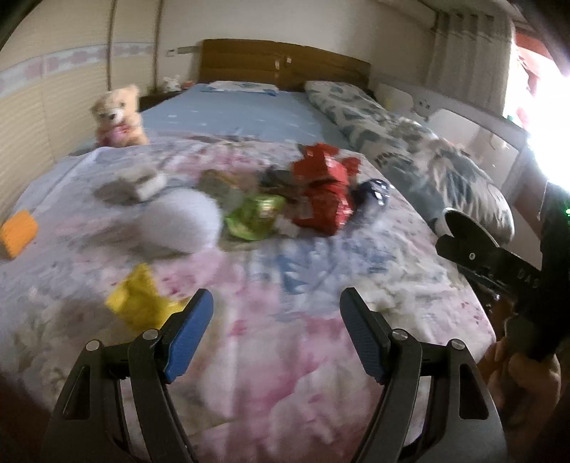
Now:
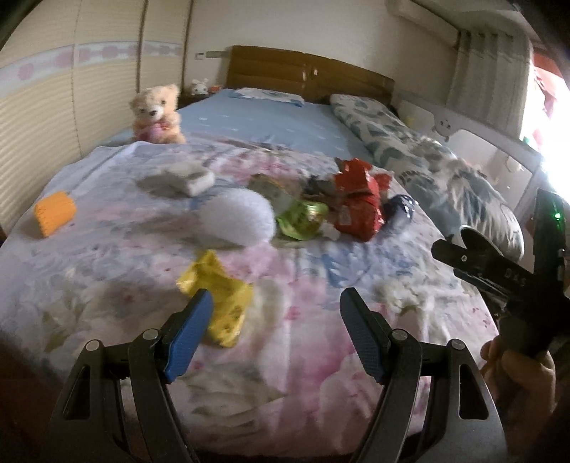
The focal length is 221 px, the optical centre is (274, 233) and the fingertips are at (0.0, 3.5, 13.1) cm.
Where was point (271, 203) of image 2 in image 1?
[219, 202]
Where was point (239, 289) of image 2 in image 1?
[164, 307]
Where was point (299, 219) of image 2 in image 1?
[251, 217]
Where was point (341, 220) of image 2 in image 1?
[301, 214]
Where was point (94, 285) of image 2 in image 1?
[52, 304]
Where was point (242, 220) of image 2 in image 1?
[183, 224]
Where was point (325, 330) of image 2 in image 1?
[277, 346]
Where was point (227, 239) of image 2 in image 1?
[170, 246]
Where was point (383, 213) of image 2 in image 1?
[350, 202]
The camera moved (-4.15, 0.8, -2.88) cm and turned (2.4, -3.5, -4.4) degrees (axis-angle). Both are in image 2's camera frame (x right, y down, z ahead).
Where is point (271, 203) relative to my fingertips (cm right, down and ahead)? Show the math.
Same point in image 1: (219, 202)
Lens distortion: small
Corrected for the turn = (219, 202) rotated by (-2.4, 3.5, 4.4) degrees = (236, 208)
Shift in x = 236 - 271 = -35 px
Pixels from centre = 236 - 274 = -38 px
Depth = (focal length * move right - pixels from centre * move ahead) / shift = (221 * (-4.15) - (-38) * (-2.88)) / (-35) = (-917.15 - 109.44) / (-35) = -1026.59 / (-35) = 29.3 cm
Right of the camera = (x - centre x) * depth / focal length = (271 - 274) * 29.3 / 221 = -0.4 cm
Down from the camera = (y - centre y) * depth / focal length = (203 - 233) * 29.3 / 221 = -4.0 cm
From the fingertips = (right, down, depth) - fingertips = (-0.4, -4.0, 29.3) - (0.0, 3.5, 13.1) = (-0.4, -7.5, 16.2) cm
Between the fingers? no
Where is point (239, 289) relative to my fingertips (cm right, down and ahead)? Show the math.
Same point in image 1: (164, 307)
Lens distortion: too large to triangulate
Estimated depth ≈ 15.8 cm
Right of the camera = (x - centre x) * depth / focal length = (239 - 274) * 15.8 / 221 = -2.5 cm
Down from the camera = (y - centre y) * depth / focal length = (289 - 233) * 15.8 / 221 = 4.0 cm
From the fingertips = (right, down, depth) - fingertips = (-2.5, 4.0, 15.8) - (0.0, 3.5, 13.1) = (-2.5, 0.5, 2.7) cm
Between the fingers? no
